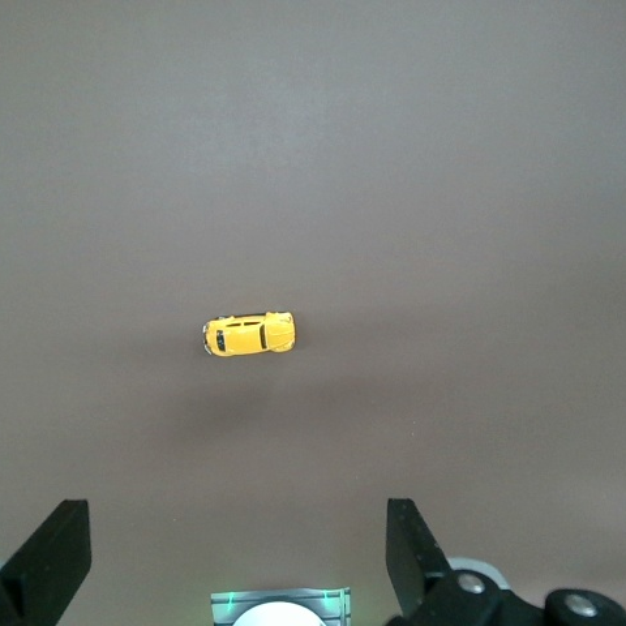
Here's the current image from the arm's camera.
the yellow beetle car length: 10.9 cm
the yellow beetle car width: 4.6 cm
